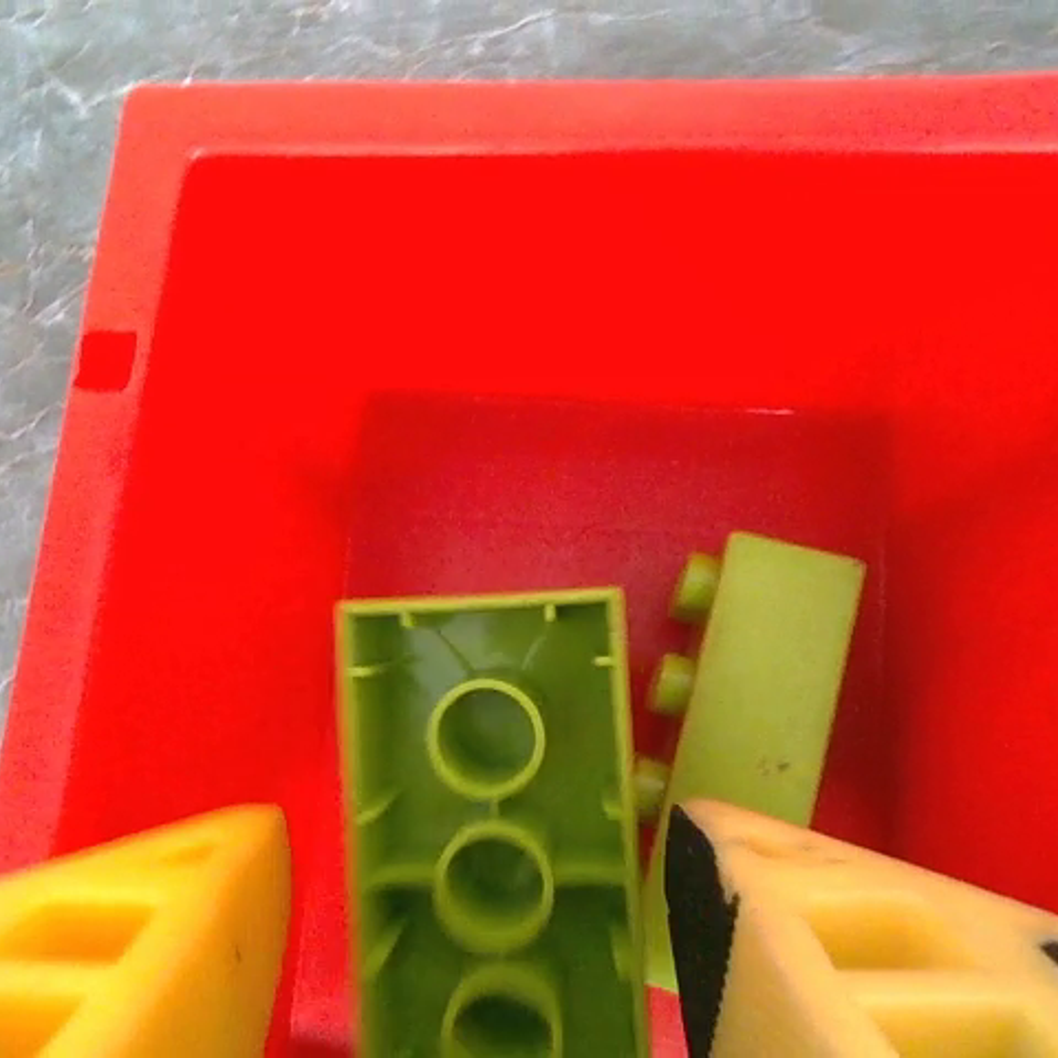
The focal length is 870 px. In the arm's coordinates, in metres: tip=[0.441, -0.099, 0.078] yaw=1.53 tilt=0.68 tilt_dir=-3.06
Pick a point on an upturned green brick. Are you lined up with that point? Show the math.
Upturned green brick: at (483, 728)
Where the gripper would land if lowered straight down: (467, 852)
Gap right in the image ≈ 0.002 m
Gap up in the image ≈ 0.013 m
Image right, in the arm's axes = (cos(yaw), sin(yaw)) = (cos(1.53), sin(1.53)) = (0.041, 0.999)
Image up, in the arm's axes = (-sin(yaw), cos(yaw)) = (-0.999, 0.041)
Move = gap right × image right + gap up × image up = 0.002 × (0.041, 0.999) + 0.013 × (-0.999, 0.041) = (-0.013, 0.003) m
Goal = tip + move = (0.441, -0.099) + (-0.013, 0.003) = (0.428, -0.096) m
Length of the move = √((-0.013)² + 0.003²) = 0.013 m
Lined up (within 0.02 m)? 0.013 < 0.02, so yes
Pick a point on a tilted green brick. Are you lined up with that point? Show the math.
Tilted green brick: at (772, 673)
Where the gripper would land if lowered straight down: (467, 852)
Gap right in the image ≈ 0.042 m
Gap up in the image ≈ 0.020 m
Image right, in the arm's axes = (cos(yaw), sin(yaw)) = (cos(1.53), sin(1.53)) = (0.041, 0.999)
Image up, in the arm's axes = (-sin(yaw), cos(yaw)) = (-0.999, 0.041)
Move = gap right × image right + gap up × image up = 0.042 × (0.041, 0.999) + 0.020 × (-0.999, 0.041) = (-0.018, 0.043) m
Goal = tip + move = (0.441, -0.099) + (-0.018, 0.043) = (0.423, -0.056) m
Length of the move = √((-0.018)² + 0.043²) = 0.047 m
Lined up (within 0.02 m)? 0.047 ≥ 0.02, so no
